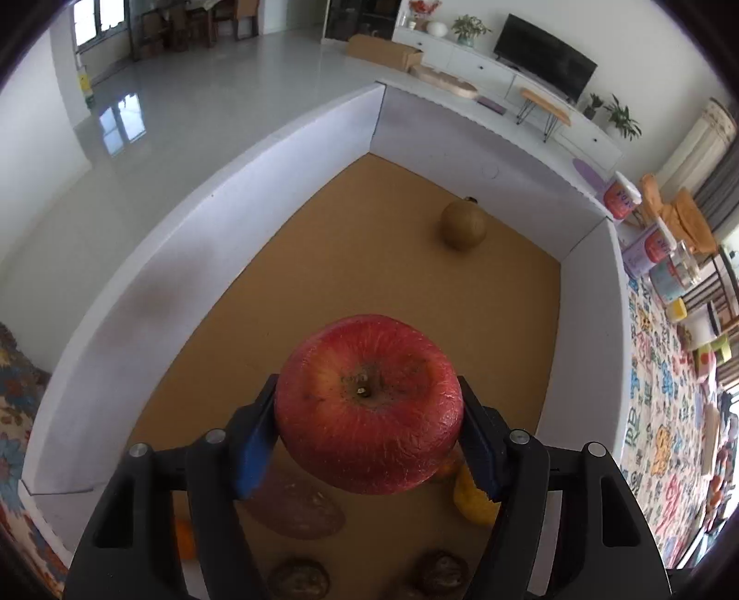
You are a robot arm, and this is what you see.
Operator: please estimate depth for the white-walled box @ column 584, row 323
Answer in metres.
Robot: 0.204 meters
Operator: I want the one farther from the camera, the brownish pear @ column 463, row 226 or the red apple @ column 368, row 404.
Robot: The brownish pear
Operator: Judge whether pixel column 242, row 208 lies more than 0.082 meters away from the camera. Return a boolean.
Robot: True
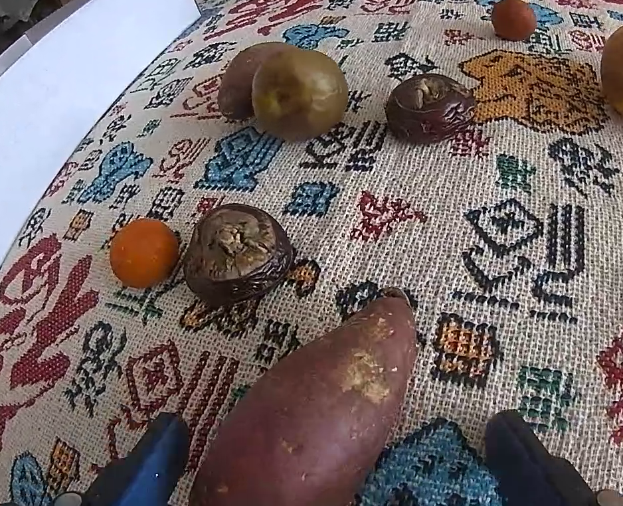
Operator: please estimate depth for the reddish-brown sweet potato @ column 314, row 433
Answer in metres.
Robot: 0.091 meters
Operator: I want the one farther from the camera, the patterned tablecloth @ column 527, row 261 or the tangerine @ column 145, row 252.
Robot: The tangerine
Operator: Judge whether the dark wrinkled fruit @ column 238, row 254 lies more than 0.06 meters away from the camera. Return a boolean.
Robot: True
